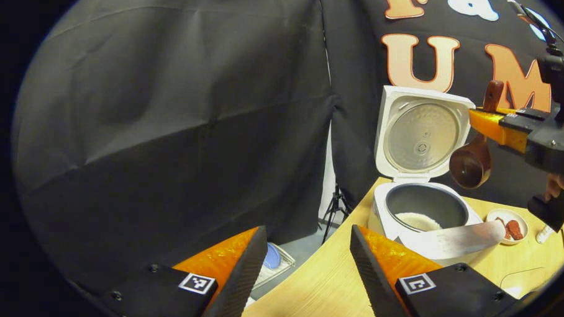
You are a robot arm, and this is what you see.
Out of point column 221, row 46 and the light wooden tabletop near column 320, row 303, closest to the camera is the light wooden tabletop near column 320, row 303.
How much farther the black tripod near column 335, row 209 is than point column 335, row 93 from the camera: 28 centimeters.
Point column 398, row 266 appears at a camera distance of 8 centimeters.
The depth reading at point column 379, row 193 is 41 centimeters.
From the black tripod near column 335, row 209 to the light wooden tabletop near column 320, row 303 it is 99 centimeters.
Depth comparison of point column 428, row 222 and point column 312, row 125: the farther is point column 312, row 125.
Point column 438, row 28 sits 43 centimeters from the camera.
